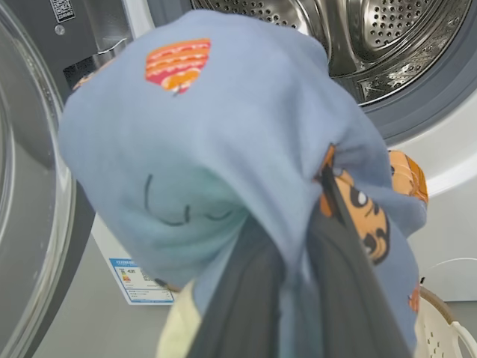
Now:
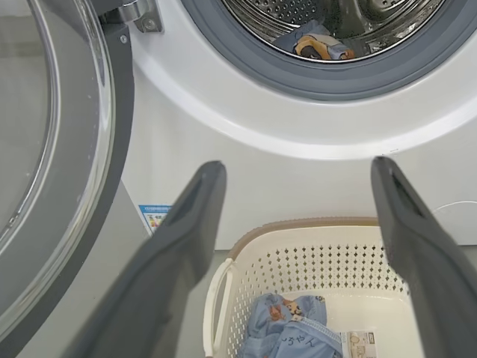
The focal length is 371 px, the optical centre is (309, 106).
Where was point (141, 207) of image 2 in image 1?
[112, 261]
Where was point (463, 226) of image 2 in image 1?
[461, 282]
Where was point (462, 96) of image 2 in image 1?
[463, 153]
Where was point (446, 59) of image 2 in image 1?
[448, 114]
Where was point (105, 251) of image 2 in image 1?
[69, 305]
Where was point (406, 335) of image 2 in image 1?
out of view
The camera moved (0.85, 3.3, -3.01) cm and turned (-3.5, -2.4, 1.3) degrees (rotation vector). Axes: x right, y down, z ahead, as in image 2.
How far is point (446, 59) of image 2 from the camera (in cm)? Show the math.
Match in image 1: (448, 114)
Lens distortion: small
Without the rotation = (448, 114) rotated by (3.5, 2.4, -1.3) degrees = (466, 88)
Shift in y = 88 − 59 = 29 px
Pixels from centre = 88 − 106 = -18 px
Depth = (focal length × move down − pixels from centre × move ahead) ÷ shift = (371 × 3.3 − (-18) × (-3.01)) ÷ 29 = (1224.3 − 54.18) ÷ 29 = 1170.12 ÷ 29 = 40.3 cm
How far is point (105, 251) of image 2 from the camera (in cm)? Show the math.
Match in image 1: (69, 305)
Lens distortion: too large to triangulate
Estimated depth ≈ 59.7 cm
